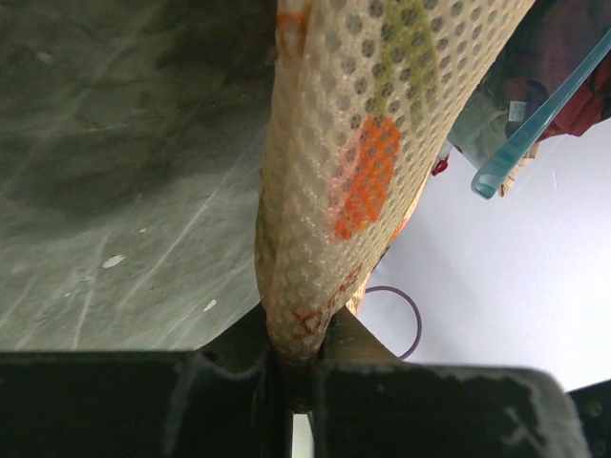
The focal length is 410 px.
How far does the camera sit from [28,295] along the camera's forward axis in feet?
0.435

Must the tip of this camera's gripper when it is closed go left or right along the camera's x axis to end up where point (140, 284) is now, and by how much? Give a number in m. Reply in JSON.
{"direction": "left", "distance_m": 0.072}

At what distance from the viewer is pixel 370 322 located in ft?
2.436

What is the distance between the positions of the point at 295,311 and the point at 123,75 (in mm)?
76

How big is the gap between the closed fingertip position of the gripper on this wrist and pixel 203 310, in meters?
0.124

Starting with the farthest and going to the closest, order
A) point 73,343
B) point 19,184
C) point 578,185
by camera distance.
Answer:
point 578,185 → point 73,343 → point 19,184

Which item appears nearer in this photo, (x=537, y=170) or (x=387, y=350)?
(x=387, y=350)

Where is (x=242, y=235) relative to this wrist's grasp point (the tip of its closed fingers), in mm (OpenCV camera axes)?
(-35, -15, 77)

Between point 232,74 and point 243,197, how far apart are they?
0.235 ft

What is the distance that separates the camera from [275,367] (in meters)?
0.068

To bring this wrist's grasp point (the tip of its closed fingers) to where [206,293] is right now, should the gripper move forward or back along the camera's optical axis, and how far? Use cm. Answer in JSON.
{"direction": "forward", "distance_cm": 9.1}

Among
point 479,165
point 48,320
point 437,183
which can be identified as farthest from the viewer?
point 437,183

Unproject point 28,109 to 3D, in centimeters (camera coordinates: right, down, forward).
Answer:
(-6.2, -2.7, 9.5)

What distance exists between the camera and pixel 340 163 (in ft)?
0.221

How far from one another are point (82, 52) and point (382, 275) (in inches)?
25.66

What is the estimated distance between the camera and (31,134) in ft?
0.326

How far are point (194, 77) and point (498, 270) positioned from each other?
0.591 m

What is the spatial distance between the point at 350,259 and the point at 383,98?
0.033 meters

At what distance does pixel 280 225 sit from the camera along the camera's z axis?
0.077 meters

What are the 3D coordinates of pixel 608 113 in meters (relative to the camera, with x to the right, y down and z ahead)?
(0.277, -0.106, 0.359)

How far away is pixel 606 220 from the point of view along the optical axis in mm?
528

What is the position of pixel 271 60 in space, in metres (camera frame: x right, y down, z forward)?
(-0.012, -0.060, 0.148)

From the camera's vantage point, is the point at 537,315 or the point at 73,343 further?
the point at 537,315

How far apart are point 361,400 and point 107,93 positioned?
10.6 cm

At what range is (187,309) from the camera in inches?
9.22

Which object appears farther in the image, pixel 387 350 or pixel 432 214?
pixel 432 214

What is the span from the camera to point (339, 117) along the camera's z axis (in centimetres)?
6.3
